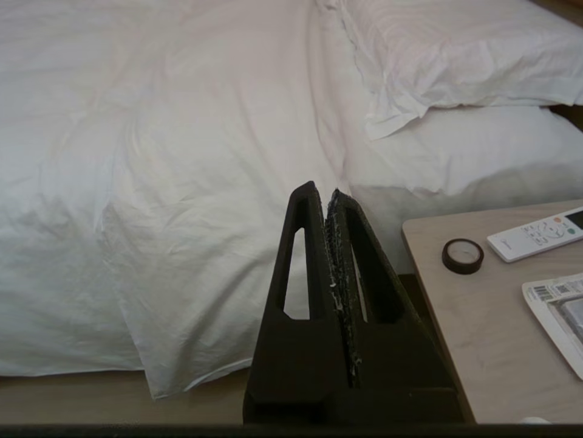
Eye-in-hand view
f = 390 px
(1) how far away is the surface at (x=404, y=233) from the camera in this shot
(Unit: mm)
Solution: 623 mm.
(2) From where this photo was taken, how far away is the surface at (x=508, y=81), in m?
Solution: 0.692 m.
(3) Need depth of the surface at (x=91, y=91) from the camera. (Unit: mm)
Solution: 892 mm.
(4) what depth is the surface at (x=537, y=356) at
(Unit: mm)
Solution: 459 mm.
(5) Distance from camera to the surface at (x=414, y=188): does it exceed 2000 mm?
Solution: No.
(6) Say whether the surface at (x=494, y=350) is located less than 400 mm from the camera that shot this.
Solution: No.
